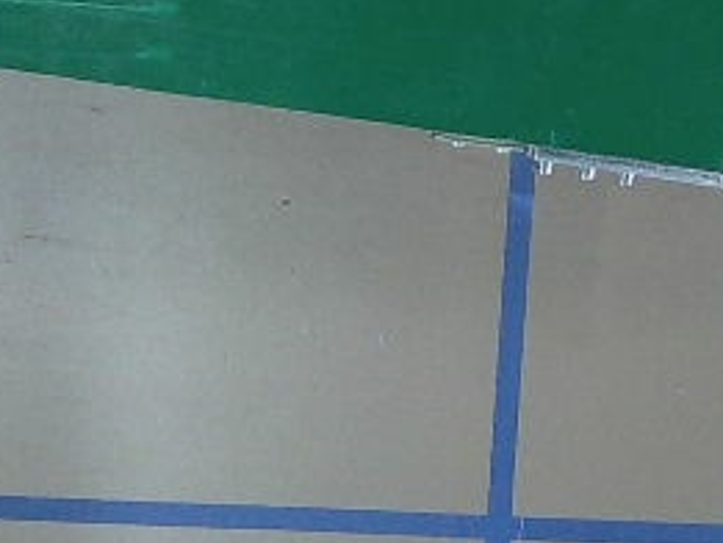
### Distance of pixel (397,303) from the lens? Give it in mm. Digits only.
517

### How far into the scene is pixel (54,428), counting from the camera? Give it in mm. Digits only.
537

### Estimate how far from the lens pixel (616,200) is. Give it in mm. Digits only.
502

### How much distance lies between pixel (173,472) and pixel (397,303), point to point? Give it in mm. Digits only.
114

